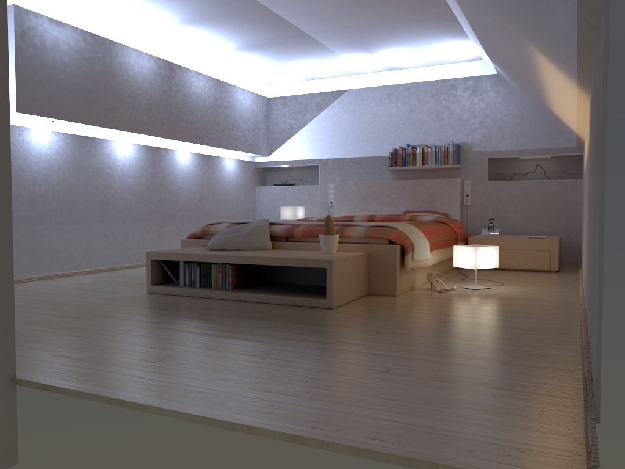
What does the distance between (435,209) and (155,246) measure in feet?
10.9

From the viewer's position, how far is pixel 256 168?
25.7 ft

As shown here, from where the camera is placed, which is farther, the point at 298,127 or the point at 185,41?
the point at 298,127

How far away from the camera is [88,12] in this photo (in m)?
4.84

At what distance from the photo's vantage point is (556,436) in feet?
4.76

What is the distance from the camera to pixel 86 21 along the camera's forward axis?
4819 millimetres

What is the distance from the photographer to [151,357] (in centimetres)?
224

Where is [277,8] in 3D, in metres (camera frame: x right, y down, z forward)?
(-0.31, -1.99, 4.77)

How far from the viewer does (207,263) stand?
3859 mm

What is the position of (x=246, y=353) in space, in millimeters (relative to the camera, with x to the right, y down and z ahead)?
(-281, 506, 2295)

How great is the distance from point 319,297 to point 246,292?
0.54 meters

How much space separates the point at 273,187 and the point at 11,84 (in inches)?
155

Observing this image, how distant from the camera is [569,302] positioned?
11.7 ft

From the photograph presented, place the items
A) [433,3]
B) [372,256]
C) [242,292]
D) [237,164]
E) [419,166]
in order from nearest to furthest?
[242,292], [372,256], [433,3], [419,166], [237,164]

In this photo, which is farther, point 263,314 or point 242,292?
point 242,292

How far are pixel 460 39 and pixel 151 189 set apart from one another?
3647mm

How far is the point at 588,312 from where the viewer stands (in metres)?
2.51

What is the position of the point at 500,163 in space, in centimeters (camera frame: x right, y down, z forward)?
(231, -87, 663)

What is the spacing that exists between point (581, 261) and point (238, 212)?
426 cm

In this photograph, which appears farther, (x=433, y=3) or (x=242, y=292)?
(x=433, y=3)

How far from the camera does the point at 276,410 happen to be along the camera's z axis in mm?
1644

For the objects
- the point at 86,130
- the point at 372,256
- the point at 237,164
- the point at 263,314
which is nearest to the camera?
the point at 263,314

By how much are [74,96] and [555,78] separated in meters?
3.85
